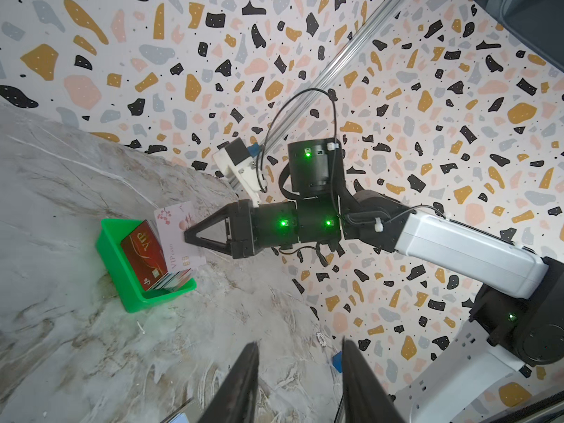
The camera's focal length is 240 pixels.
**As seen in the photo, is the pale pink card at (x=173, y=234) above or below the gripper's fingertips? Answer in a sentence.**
The pale pink card at (x=173, y=234) appears above the gripper's fingertips in the photo.

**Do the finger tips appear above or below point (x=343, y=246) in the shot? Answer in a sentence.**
In the shot, the finger tips are below point (x=343, y=246).

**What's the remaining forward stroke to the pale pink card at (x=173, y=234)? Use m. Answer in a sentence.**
Moving straight along its axis, the tool tip reaches the level of the pale pink card at (x=173, y=234) after 0.244 meters.

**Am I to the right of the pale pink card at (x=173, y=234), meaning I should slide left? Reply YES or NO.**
YES

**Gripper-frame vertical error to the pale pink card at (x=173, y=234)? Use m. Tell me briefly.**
It's 0.083 meters down in the gripper's frame.

